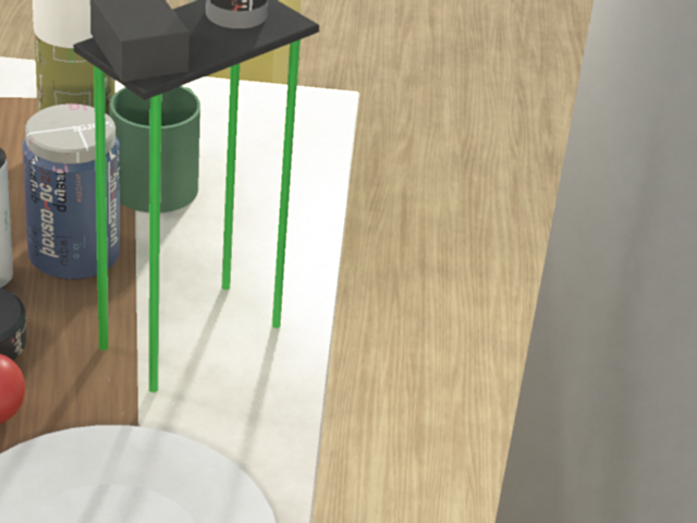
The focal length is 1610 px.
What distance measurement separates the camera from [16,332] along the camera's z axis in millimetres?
1349

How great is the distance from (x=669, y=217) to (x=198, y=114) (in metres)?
0.526

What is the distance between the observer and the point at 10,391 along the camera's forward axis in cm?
127.4

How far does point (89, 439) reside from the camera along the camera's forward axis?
127.6 cm

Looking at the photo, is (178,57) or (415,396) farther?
(415,396)

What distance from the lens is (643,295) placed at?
124.3 centimetres

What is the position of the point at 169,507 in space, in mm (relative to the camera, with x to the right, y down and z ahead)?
(-138, 189, 1239)

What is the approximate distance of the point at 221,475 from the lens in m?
1.257

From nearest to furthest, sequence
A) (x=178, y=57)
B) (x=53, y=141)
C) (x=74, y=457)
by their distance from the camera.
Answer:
(x=178, y=57), (x=74, y=457), (x=53, y=141)

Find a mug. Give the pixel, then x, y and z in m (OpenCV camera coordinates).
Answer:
(173, 147), at (-0.164, -0.107, 1.514)

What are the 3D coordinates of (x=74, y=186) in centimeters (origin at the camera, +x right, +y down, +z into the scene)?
(-23.7, -6.5, 139.3)

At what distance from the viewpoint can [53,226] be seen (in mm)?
1418

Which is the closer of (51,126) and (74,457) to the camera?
(74,457)

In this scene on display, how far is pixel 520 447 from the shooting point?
6.428 ft

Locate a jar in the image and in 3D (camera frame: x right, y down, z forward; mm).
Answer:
[68, 191], at (-243, -61, 1395)

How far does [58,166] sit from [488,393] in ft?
4.830

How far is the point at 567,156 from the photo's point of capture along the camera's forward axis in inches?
70.12

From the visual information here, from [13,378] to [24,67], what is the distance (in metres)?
0.571

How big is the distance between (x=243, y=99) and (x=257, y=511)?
0.626 m
